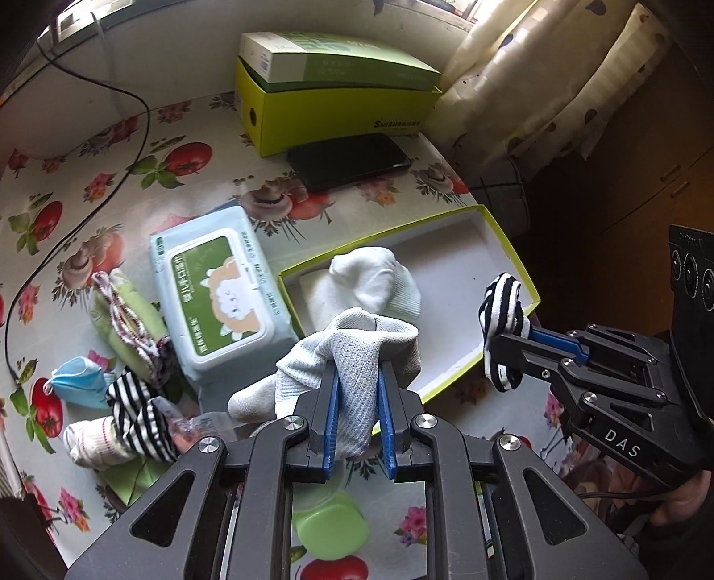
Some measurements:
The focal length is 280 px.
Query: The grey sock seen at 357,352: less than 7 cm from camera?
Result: No
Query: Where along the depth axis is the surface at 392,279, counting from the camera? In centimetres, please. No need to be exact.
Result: Roughly 23 cm
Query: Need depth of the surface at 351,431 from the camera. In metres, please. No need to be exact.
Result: Roughly 0.11 m
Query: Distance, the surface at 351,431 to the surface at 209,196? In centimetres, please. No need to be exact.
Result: Roughly 28 cm
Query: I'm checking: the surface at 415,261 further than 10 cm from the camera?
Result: Yes
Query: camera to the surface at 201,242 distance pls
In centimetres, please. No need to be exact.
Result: Roughly 18 cm
